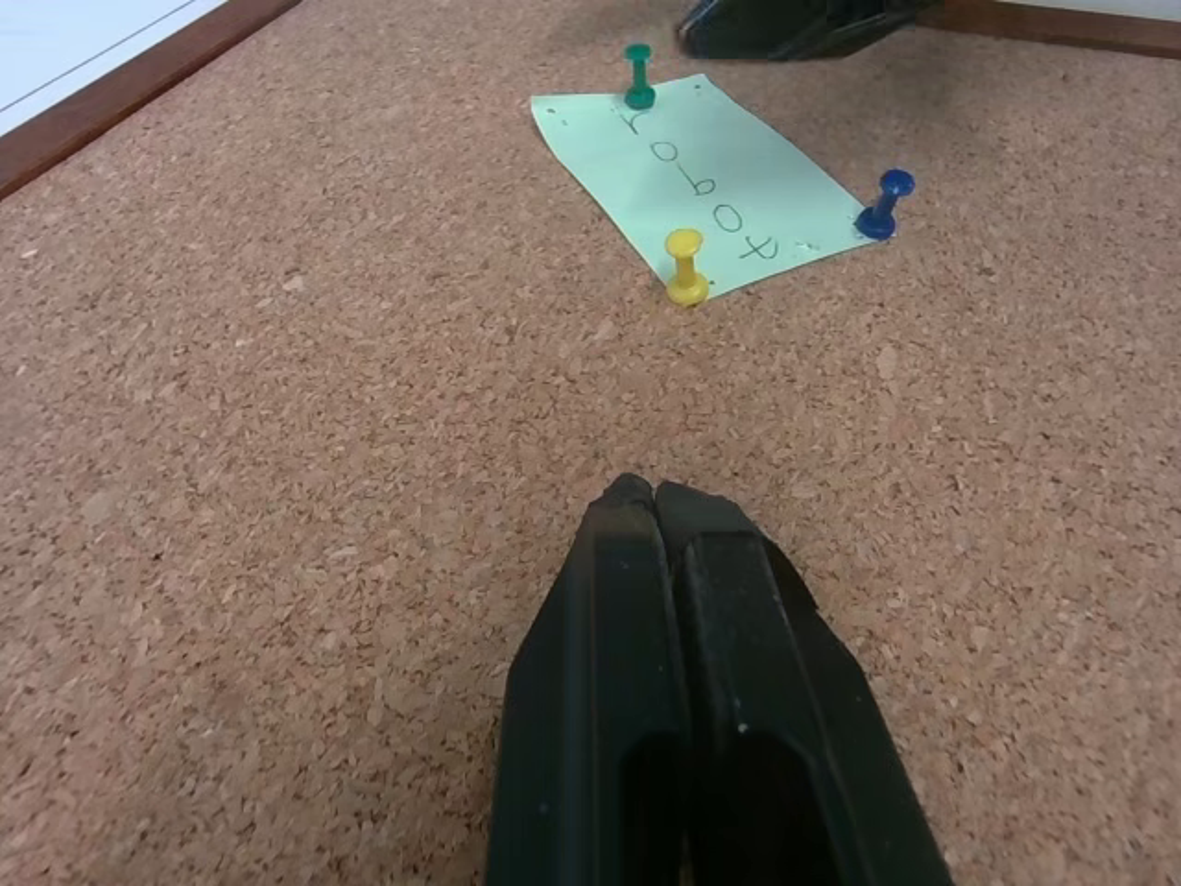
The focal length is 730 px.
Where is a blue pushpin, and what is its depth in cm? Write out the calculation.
Location: (875, 222)
Opposite edges: (869, 237), (903, 170)
Apparent size = sqrt((903 - 869)^2 + (237 - 170)^2) = 75 px
Actual size ≈ 1.4 cm
Depth = focal length * actual size / apparent size = 730 * 1.4 / 75 = 13.6 cm
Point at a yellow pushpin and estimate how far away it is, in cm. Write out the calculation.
Location: (687, 287)
Opposite edges: (687, 229), (687, 305)
Apparent size = 305 - 229 = 76 px
Actual size ≈ 1.4 cm
Depth = focal length * actual size / apparent size = 730 * 1.4 / 76 = 13.4 cm
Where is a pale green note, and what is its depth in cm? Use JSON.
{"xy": [694, 161], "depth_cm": 16.5}
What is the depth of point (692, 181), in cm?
16.0
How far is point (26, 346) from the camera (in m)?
0.131
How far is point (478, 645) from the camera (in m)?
0.096
